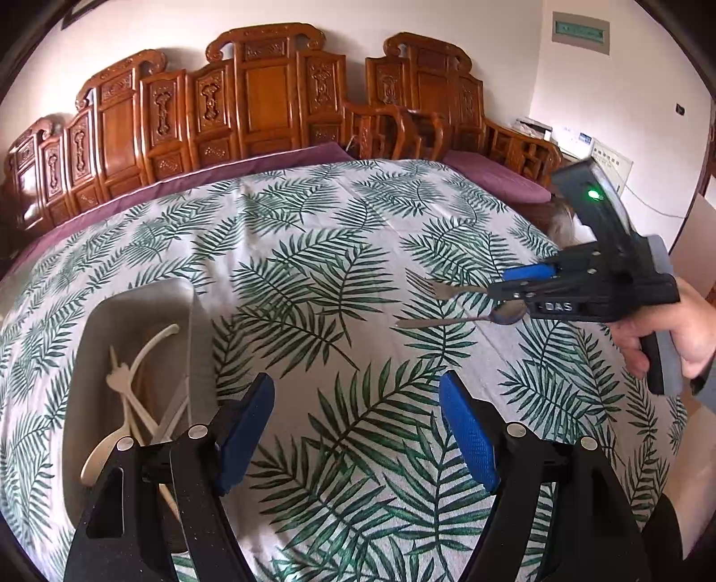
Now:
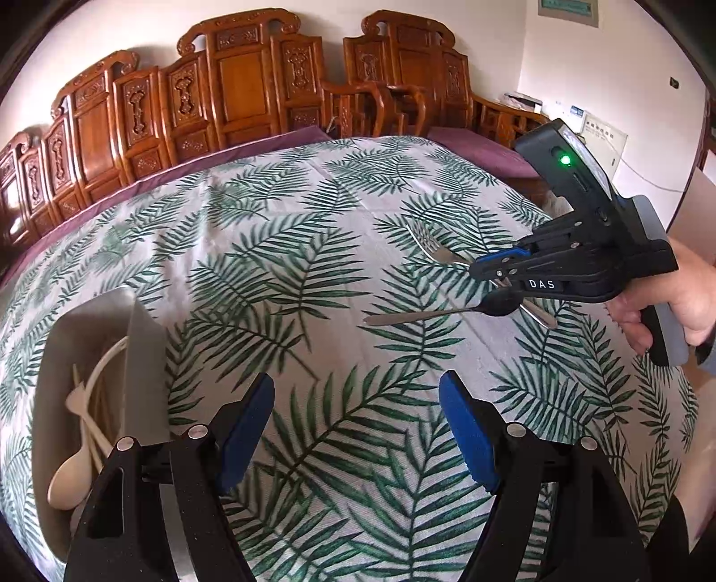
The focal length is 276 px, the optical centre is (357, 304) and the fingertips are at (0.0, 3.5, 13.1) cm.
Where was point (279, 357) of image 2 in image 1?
[324, 350]
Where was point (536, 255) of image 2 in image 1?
[553, 280]
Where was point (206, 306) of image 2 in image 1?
[252, 303]
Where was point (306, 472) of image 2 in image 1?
[348, 445]
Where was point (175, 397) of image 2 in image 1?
[224, 381]
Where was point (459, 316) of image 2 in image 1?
[473, 324]
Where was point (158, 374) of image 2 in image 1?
[207, 359]
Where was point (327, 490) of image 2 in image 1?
[367, 461]
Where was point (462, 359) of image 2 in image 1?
[476, 358]
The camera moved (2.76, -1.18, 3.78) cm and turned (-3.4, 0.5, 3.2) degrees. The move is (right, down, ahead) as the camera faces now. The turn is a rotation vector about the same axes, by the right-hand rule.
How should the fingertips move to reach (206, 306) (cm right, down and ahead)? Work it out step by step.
Same point in image 1: (252, 303)
Lens distortion: too large to triangulate
Depth by eye ~ 21.6 cm
Right of the camera ~ -13.3 cm
Down from the camera ~ 0.2 cm
From the fingertips = (right, down, depth) - fingertips = (-13.3, 0.2, 21.6) - (0.0, 3.5, 13.1) = (-13.3, -3.3, 8.5) cm
Between the fingers? no
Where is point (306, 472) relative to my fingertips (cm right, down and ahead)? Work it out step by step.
Same point in image 1: (348, 445)
Lens distortion: too large to triangulate
Depth by eye ~ 13.7 cm
Right of the camera ~ -3.0 cm
Down from the camera ~ 9.7 cm
From the fingertips = (right, down, depth) - fingertips = (-3.0, 9.7, 13.7) - (0.0, 3.5, 13.1) = (-3.0, 6.2, 0.6) cm
Between the fingers? no
